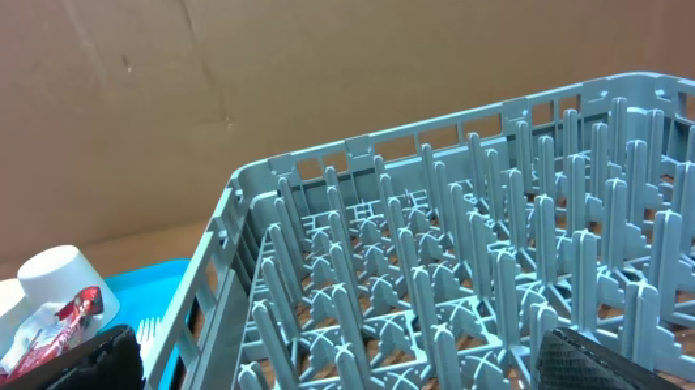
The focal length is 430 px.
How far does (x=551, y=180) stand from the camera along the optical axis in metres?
0.410

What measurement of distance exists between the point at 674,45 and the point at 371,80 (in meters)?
0.408

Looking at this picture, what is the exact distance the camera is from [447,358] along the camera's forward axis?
0.767 feet

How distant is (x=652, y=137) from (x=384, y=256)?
0.946 feet

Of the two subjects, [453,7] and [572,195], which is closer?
[572,195]

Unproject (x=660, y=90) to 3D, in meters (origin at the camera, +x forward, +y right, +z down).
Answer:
(0.430, 0.316, -0.106)

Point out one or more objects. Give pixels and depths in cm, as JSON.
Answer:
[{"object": "cup", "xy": [56, 274], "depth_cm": 40.9}]

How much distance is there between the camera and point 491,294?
333 mm

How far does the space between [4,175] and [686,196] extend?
2.683 ft

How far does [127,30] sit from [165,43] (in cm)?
4.9

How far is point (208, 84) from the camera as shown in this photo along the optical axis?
0.567 meters

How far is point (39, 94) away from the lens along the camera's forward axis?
56.5 centimetres

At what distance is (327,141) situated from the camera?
0.607 metres

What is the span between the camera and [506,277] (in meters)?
0.269

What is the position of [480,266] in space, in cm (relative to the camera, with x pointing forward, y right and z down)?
(32.7, 10.2, 5.5)

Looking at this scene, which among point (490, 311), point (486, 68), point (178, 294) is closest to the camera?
point (178, 294)

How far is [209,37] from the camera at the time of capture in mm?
542

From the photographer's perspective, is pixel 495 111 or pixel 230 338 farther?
pixel 495 111
